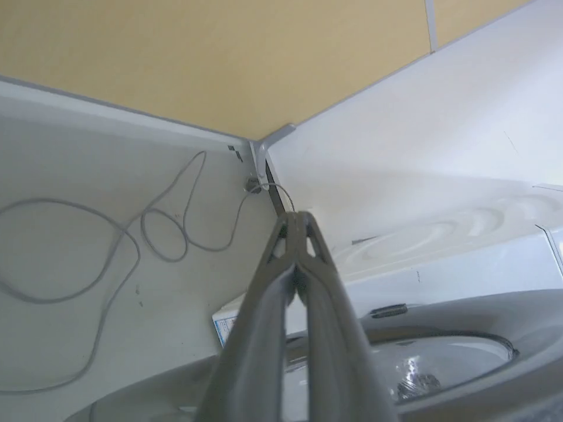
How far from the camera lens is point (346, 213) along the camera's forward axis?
1115 millimetres

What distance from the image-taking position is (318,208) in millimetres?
1176

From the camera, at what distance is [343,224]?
1.12 m

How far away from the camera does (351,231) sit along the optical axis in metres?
1.10

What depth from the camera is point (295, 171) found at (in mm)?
1219

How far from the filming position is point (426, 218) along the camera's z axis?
0.95 m

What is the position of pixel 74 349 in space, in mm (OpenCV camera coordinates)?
(-371, 248, 530)

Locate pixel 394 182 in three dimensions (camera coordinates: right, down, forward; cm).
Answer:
(41.0, -10.2, 101.0)

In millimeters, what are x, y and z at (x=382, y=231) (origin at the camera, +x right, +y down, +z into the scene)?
(370, 78, 1038)

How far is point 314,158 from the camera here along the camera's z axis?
1.17 metres

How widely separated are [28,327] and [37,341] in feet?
0.09

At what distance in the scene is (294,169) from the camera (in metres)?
1.22

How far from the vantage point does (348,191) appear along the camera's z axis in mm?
1106
